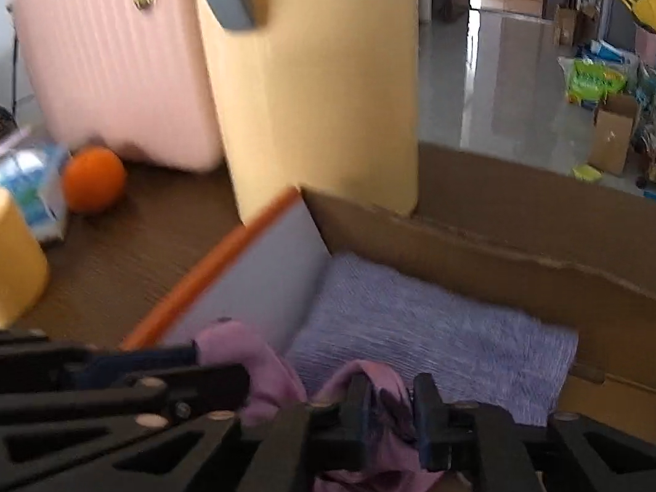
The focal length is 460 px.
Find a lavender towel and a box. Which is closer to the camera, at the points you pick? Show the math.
Lavender towel: at (483, 352), depth ≈ 21.0 cm
Box: at (610, 157), depth ≈ 173.6 cm
Comparison: 21.0 < 173.6
Closer to the camera: lavender towel
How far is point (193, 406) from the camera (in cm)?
13.4
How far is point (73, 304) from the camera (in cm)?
28.8
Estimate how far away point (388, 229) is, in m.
0.24
